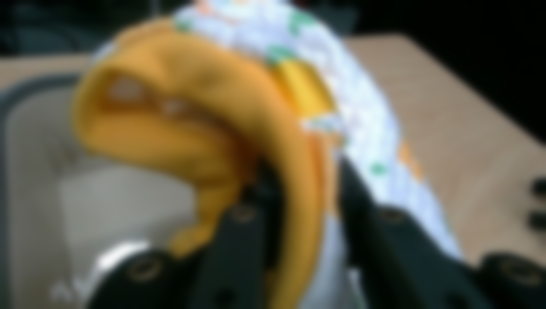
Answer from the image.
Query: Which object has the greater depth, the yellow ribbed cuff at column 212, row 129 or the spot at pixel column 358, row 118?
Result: spot at pixel column 358, row 118
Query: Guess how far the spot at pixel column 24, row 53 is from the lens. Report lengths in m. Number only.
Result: 1.187
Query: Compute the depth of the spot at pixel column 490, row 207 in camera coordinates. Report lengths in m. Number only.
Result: 0.349
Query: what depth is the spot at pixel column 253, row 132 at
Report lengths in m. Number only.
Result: 0.093
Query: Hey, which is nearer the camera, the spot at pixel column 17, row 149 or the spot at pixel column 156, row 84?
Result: spot at pixel column 156, row 84
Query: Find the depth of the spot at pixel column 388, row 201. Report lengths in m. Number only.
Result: 0.115
